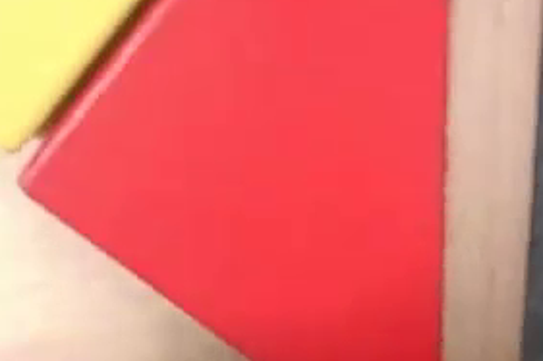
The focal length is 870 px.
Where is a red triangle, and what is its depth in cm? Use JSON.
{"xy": [248, 153], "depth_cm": 10.1}
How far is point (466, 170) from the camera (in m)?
0.104
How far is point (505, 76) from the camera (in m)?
0.100
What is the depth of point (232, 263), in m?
0.107
